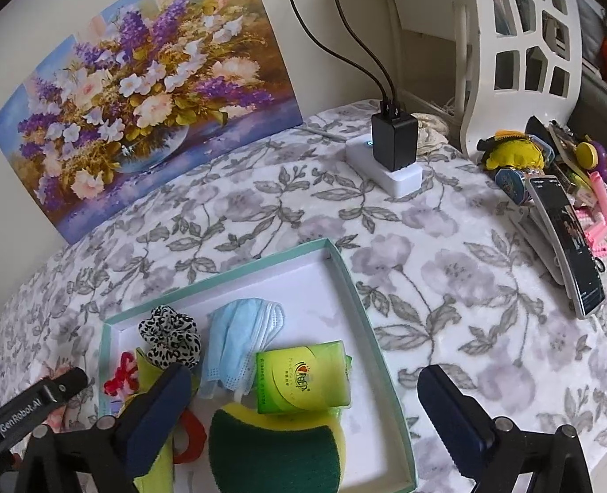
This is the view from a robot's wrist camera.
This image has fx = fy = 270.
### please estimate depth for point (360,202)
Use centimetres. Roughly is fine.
approximately 33 centimeters

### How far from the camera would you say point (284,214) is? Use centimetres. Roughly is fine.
approximately 34 centimeters

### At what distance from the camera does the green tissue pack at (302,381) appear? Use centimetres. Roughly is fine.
approximately 16 centimeters

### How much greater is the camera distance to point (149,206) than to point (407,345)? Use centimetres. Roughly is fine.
approximately 23 centimeters

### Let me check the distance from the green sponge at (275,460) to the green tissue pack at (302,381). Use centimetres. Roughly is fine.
approximately 6 centimeters

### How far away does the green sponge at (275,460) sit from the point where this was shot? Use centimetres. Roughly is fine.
approximately 13 centimeters

